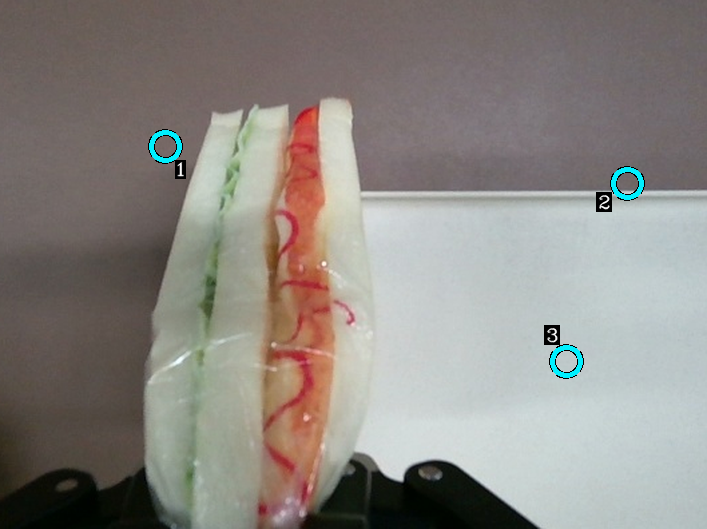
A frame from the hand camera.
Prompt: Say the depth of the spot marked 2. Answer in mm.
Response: About 307 mm from the camera.

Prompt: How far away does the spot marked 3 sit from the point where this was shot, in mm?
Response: Somewhere near 316 mm.

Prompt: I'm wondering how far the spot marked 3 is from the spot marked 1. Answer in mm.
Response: Somewhere around 268 mm.

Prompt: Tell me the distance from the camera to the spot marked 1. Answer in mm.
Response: The spot marked 1 sits about 290 mm away.

